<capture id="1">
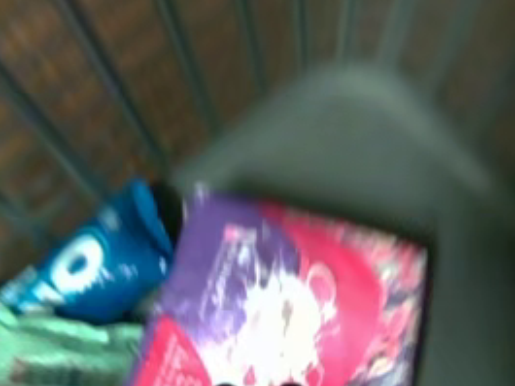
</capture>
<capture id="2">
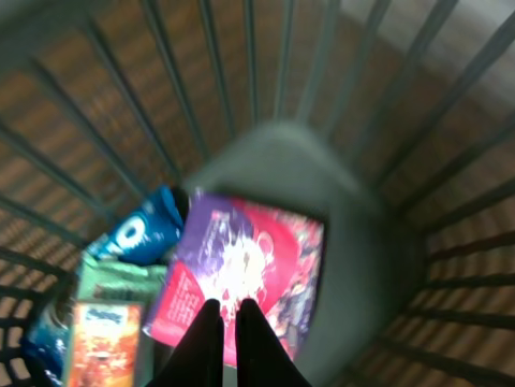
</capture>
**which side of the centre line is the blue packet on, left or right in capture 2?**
left

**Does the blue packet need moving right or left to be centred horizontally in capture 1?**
right

